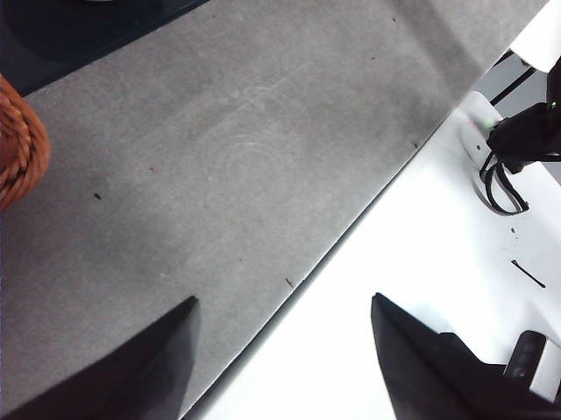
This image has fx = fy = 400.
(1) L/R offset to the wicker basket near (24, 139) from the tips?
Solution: left: 142 mm
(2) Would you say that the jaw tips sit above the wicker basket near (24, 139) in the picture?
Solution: no
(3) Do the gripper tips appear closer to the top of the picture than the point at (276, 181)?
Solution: no
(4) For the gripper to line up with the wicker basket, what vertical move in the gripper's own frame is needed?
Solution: up: 32 mm
